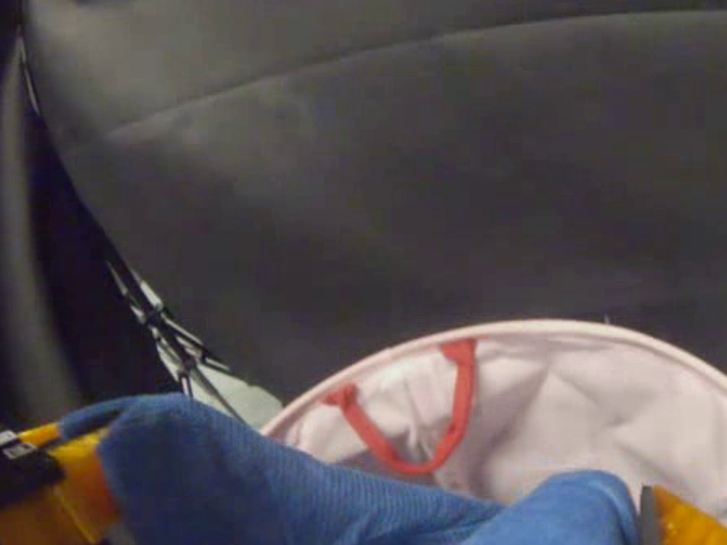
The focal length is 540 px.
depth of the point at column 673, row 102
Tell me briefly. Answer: Its depth is about 0.372 metres.
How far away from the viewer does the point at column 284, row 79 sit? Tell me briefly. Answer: I'd estimate 0.487 metres.
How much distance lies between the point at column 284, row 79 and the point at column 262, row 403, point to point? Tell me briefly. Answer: I'd say 0.813 metres.
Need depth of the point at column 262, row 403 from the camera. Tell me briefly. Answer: It's about 1.102 metres away.
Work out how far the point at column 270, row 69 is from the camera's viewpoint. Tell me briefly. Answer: Around 0.486 metres.
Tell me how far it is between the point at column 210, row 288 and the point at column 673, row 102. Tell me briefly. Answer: Best guess: 0.592 metres.
